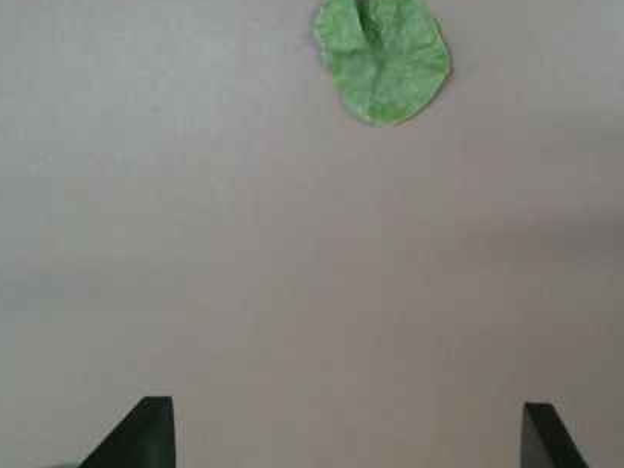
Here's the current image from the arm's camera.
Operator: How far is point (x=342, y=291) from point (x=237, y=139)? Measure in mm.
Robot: Approximately 171 mm
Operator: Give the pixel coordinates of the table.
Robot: (x=347, y=421)
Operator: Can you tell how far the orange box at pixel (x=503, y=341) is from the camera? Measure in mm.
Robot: Can't see any orange box
